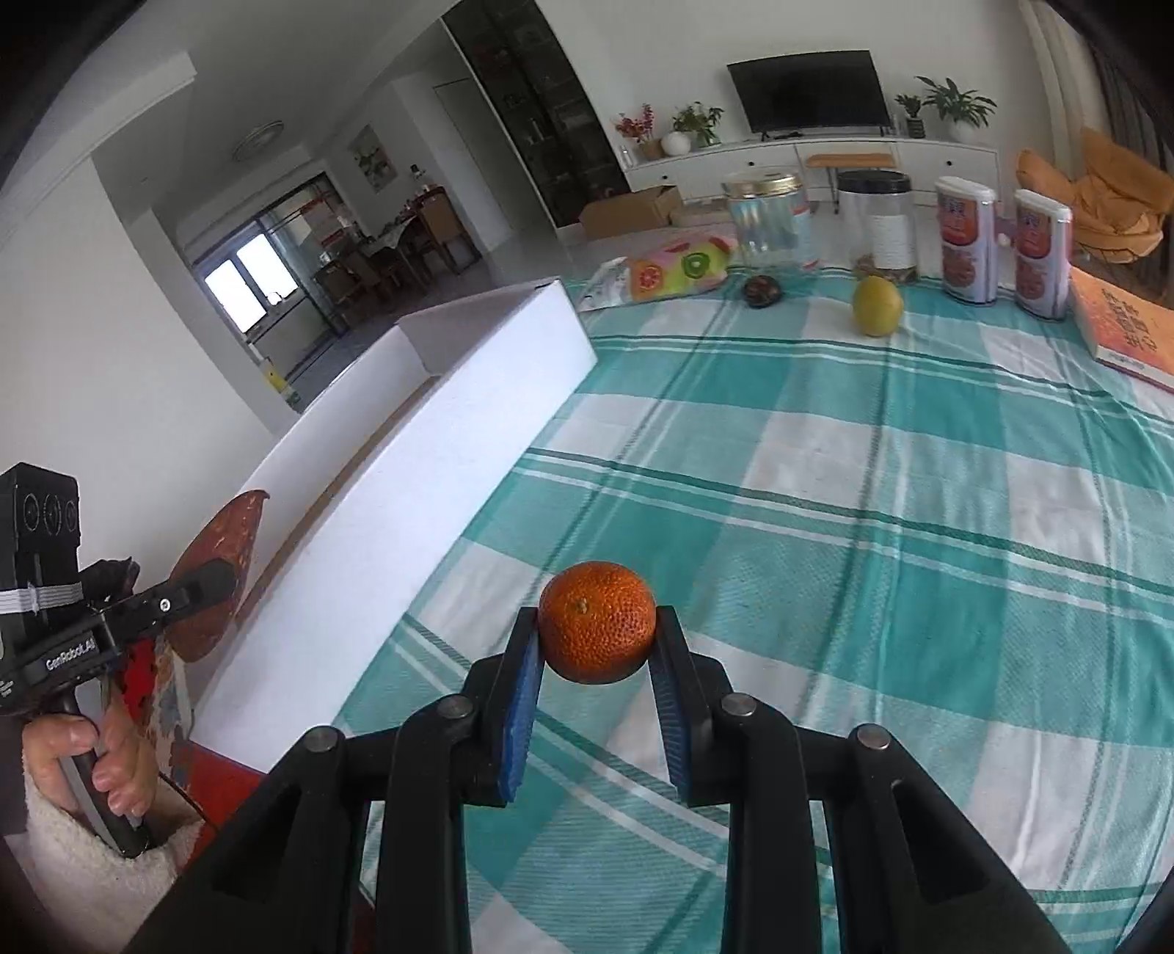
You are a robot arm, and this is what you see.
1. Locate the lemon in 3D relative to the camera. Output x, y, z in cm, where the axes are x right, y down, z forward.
(22.9, -16.0, 28.6)
